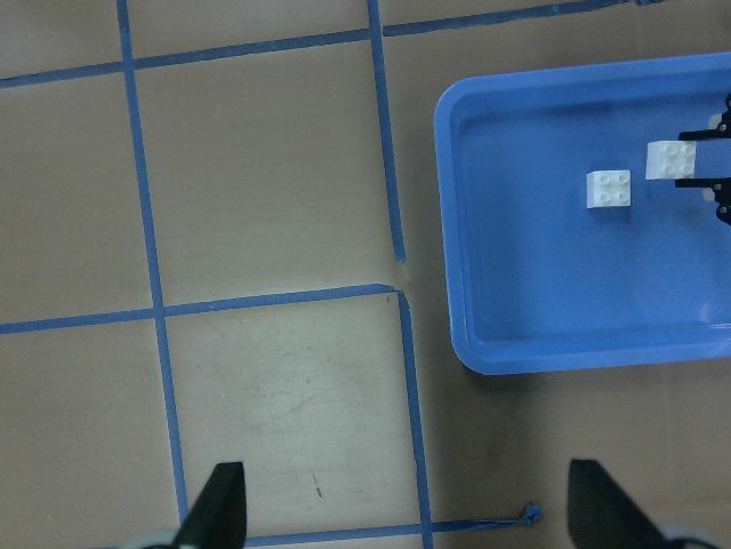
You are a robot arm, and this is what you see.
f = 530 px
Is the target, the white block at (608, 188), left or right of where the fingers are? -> Should be right.
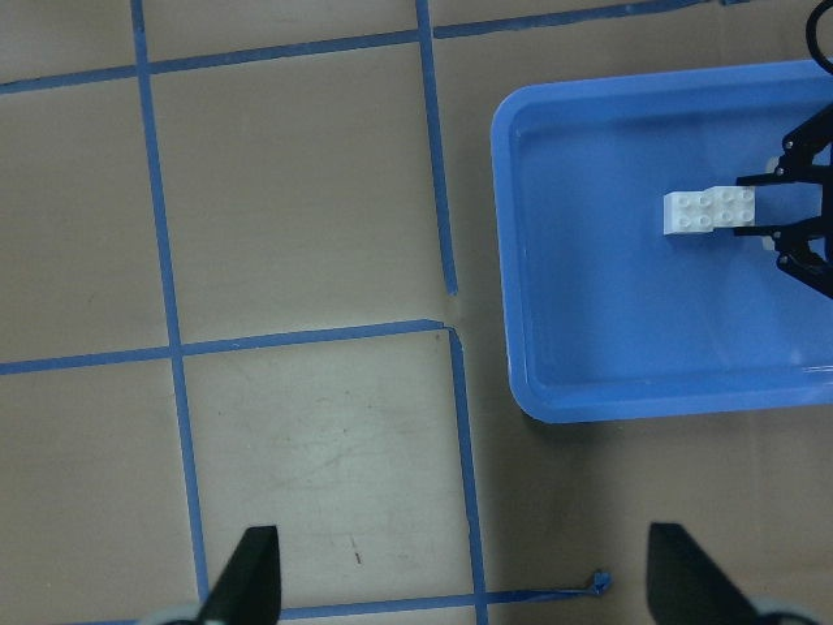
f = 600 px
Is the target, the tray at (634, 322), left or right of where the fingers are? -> Should be right.
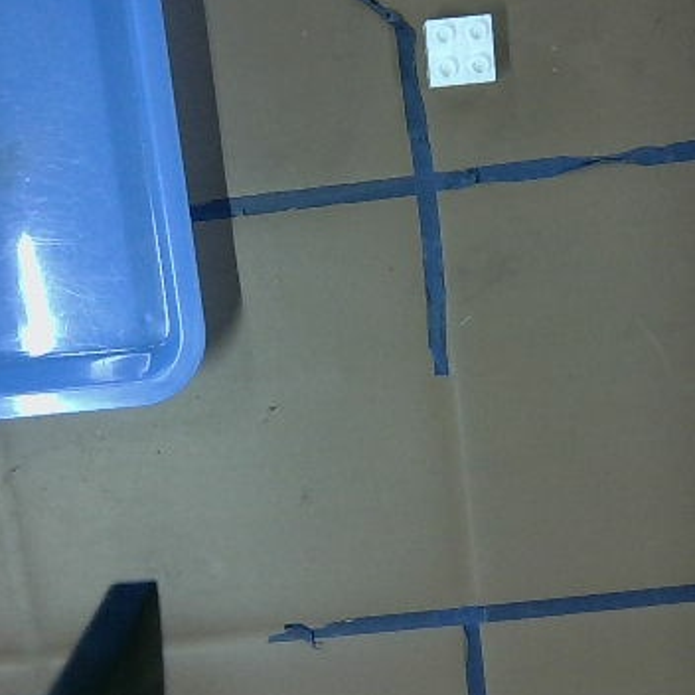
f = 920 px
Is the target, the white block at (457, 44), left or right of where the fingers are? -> Should be right.
